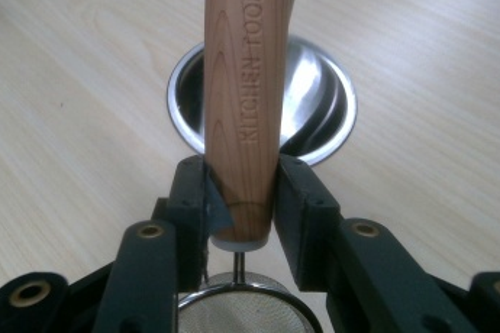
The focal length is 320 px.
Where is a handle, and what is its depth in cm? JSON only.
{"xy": [247, 9], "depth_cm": 8.0}
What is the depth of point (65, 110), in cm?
24.7
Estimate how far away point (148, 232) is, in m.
0.071
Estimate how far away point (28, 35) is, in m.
0.291
